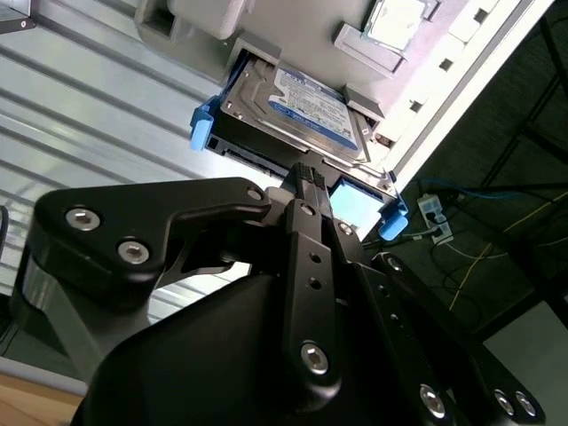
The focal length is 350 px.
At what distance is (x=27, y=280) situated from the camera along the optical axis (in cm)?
7.5

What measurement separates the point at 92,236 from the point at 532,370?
70.68 inches

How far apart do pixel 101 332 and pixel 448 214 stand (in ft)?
4.527

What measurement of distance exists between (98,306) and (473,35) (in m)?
0.322

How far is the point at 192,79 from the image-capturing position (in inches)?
12.04

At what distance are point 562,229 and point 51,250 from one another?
1.642m

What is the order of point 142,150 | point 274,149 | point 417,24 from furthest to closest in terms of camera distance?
point 142,150 → point 417,24 → point 274,149

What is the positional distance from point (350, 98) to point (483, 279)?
1.469 m

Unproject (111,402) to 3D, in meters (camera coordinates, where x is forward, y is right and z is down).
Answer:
(0.050, -0.025, 0.028)

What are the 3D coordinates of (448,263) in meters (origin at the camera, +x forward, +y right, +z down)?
(1.421, 0.674, 0.211)

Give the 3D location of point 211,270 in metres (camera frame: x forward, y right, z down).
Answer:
(0.107, -0.022, 0.018)

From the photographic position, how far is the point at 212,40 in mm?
282

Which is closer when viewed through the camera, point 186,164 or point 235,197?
point 235,197

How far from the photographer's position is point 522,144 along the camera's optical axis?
1.126m

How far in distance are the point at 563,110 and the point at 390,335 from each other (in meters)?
1.333

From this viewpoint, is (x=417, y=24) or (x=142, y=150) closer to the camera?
(x=417, y=24)

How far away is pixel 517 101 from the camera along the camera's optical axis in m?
1.062

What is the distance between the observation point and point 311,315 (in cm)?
7.5

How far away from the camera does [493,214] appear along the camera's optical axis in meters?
1.274

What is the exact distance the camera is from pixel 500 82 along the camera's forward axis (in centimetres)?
103.7

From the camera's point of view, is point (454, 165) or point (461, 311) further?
point (461, 311)

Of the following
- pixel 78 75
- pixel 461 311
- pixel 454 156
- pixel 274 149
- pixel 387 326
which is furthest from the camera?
pixel 461 311

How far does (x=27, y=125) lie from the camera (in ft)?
1.103
